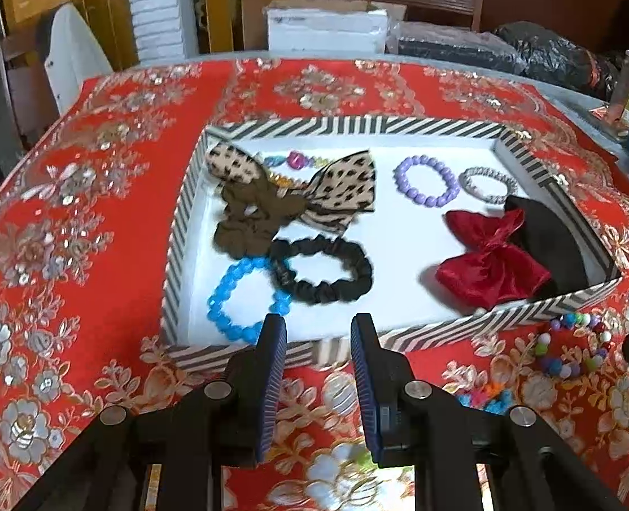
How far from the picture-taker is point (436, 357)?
0.202 meters

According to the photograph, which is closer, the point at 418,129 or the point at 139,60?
the point at 418,129

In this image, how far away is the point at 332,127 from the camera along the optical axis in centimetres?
32.3

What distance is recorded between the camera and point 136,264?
9.64 inches

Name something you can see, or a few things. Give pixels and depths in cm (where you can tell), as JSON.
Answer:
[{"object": "black cloth", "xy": [557, 245], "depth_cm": 22.0}, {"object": "striped tray", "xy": [433, 127], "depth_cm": 33.3}, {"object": "black scrunchie", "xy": [320, 271], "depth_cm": 24.2}, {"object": "blue bracelet", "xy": [241, 302]}, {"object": "brown scrunchie", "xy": [252, 217], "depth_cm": 23.9}, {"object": "red bow", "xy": [489, 262], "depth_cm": 22.7}]

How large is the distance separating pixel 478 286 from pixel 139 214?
0.280 metres

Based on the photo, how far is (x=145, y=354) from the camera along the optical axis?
0.198m

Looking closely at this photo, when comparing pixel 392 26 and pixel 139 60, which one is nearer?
pixel 392 26

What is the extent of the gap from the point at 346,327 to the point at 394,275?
54 millimetres

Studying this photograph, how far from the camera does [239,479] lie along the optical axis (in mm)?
153

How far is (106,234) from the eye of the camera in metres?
0.265

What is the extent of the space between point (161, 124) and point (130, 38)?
886mm

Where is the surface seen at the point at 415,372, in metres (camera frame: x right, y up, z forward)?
(0.060, -0.071, 0.195)

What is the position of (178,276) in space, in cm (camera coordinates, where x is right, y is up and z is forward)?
(-8.6, -1.4, 20.7)

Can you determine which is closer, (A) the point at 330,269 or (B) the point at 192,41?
(A) the point at 330,269

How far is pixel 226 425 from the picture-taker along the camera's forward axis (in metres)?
0.072

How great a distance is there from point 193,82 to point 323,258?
1.345 feet

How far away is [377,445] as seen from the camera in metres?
0.068
